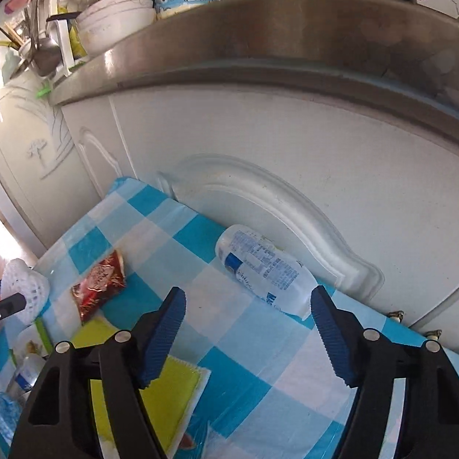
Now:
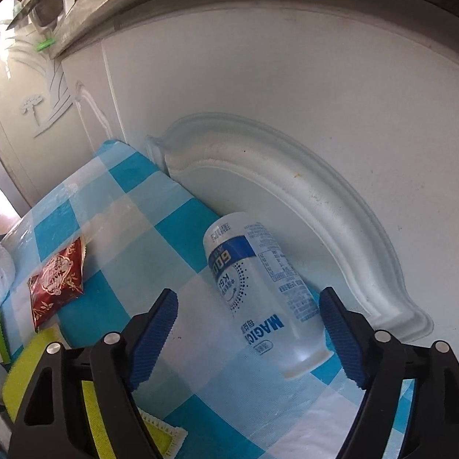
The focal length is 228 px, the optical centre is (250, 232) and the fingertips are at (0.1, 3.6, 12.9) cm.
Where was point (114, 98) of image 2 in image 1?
[124, 143]
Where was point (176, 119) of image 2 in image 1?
[181, 158]
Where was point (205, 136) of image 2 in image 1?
[205, 169]
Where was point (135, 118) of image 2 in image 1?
[145, 159]
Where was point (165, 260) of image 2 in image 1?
[184, 258]
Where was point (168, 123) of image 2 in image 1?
[175, 161]
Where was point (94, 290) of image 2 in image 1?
[132, 285]
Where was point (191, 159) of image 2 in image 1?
[194, 186]
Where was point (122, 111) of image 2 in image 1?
[132, 153]
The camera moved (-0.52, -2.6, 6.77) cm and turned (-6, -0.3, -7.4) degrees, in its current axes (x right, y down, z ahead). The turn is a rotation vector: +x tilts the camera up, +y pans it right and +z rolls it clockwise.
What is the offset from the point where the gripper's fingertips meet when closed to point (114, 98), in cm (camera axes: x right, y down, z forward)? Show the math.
In image 1: (124, 143)
Lens distortion: too large to triangulate
Depth by eye ≈ 19.6 cm
Right of the camera ≈ -16.0 cm
Down from the camera ≈ -15.8 cm
Offset = (right, down, depth) - fingertips = (-16.0, -15.8, 19.6) - (0.1, 3.6, 12.9) = (-16.1, -19.4, 6.7) cm
Between the fingers? no
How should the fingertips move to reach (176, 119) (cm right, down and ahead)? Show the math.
In image 1: (181, 158)
Lens distortion: too large to triangulate
Depth by eye ≈ 14.6 cm
Right of the camera ≈ -5.5 cm
Down from the camera ≈ -8.4 cm
Offset = (right, down, depth) - fingertips = (-5.5, -8.4, 14.6) - (0.1, 3.6, 12.9) = (-5.6, -12.0, 1.7) cm
Between the fingers? no
